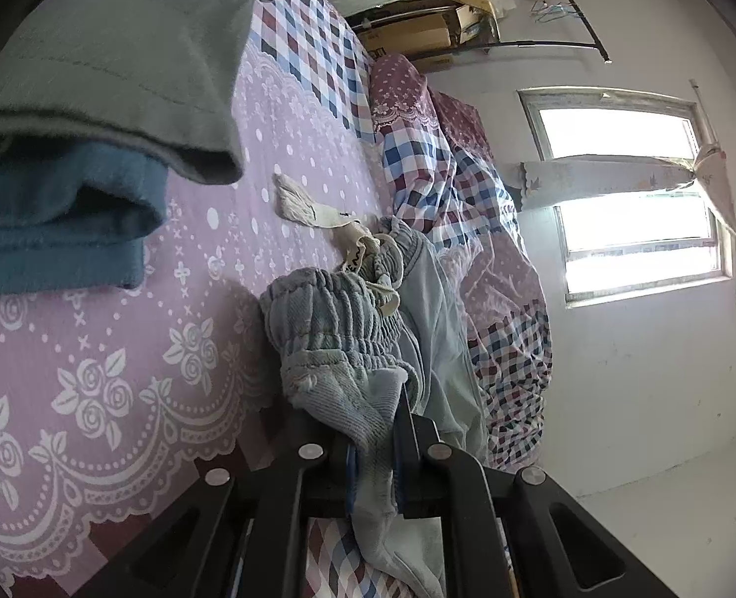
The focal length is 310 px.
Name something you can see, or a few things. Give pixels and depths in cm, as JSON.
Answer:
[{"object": "pale trousers", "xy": [338, 338], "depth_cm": 10.5}]

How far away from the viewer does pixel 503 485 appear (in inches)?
2.41

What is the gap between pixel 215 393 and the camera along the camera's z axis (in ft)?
0.326

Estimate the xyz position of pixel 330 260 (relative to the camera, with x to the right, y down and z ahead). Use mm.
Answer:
(-32, -33, 261)

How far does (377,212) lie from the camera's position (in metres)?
0.423

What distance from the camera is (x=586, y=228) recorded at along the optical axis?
106.7cm

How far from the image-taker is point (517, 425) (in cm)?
80.3

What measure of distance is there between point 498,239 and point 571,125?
2.849 ft

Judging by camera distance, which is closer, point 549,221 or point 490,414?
point 490,414

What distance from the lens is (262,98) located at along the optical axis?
17.4 cm

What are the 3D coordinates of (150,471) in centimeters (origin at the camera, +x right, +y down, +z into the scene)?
(-6.6, 5.1, 6.4)

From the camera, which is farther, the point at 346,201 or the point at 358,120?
the point at 358,120

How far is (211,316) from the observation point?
0.346 feet

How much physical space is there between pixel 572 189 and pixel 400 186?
826 millimetres

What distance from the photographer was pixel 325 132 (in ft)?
0.945

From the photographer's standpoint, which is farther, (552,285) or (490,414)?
(552,285)

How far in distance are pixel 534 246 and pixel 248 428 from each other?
1.234 m

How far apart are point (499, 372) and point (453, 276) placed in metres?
0.312
